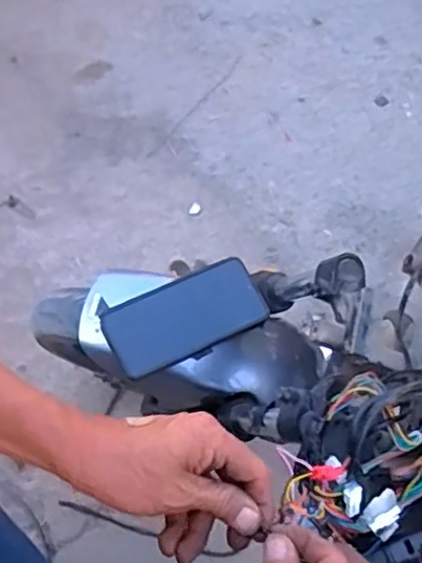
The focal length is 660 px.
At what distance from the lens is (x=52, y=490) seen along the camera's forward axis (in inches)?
36.76

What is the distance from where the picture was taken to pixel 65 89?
1254mm

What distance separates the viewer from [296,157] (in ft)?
4.050

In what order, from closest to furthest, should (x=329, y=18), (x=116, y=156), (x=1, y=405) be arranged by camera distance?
(x=1, y=405) → (x=116, y=156) → (x=329, y=18)

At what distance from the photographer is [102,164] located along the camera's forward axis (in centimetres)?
121.9

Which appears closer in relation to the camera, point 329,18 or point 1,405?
point 1,405

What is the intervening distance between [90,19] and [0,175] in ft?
1.187

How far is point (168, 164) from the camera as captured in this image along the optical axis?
1219mm

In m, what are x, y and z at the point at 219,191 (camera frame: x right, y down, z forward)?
(0.013, -0.159, 1.198)

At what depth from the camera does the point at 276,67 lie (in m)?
1.319

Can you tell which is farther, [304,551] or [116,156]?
[116,156]

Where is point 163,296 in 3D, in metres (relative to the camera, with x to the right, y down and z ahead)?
(-0.050, 0.016, 0.687)

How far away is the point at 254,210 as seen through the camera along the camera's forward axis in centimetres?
118.9

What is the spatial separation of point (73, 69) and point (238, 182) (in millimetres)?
386

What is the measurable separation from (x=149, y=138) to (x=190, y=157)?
0.086 metres

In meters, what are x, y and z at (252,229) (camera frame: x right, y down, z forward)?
(0.072, -0.090, 1.181)

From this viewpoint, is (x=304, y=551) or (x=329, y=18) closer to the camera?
(x=304, y=551)

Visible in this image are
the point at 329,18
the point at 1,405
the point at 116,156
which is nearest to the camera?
the point at 1,405

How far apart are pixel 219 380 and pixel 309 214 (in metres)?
0.530

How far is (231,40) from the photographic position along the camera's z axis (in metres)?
1.342

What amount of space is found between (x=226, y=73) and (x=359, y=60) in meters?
0.264

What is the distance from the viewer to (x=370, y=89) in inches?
51.48
